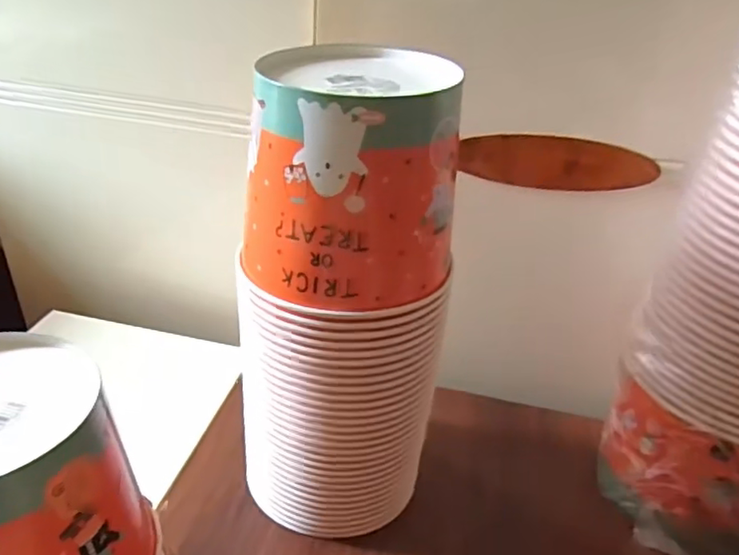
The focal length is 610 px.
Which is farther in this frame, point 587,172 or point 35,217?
point 35,217

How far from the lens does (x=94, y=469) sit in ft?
0.998

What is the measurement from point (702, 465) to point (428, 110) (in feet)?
1.183

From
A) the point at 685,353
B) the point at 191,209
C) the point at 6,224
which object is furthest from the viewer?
the point at 191,209

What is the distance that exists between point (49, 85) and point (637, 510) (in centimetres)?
87.9

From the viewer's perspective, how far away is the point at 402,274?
0.409 meters

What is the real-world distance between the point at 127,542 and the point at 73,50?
2.432 feet

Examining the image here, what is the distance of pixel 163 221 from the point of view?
3.178ft

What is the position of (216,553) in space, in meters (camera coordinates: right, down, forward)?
(-0.129, 0.233, 0.481)

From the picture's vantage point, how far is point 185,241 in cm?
99.3

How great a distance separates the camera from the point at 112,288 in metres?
0.978

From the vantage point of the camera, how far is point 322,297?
15.74 inches

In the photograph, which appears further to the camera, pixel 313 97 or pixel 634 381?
pixel 634 381

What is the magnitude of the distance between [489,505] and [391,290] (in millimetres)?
275

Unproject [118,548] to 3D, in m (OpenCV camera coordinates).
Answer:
(-0.146, 0.158, 0.327)

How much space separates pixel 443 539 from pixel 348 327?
0.239 meters

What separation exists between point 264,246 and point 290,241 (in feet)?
0.087

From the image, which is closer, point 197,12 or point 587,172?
point 587,172

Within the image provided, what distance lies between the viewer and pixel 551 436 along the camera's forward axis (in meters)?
0.651

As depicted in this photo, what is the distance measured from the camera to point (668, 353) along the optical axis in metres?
0.490

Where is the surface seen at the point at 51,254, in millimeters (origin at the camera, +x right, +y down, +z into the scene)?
(-496, -35, 915)

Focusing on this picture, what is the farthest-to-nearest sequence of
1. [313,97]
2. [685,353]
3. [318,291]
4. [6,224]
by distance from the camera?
1. [6,224]
2. [685,353]
3. [318,291]
4. [313,97]

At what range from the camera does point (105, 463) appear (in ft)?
1.035
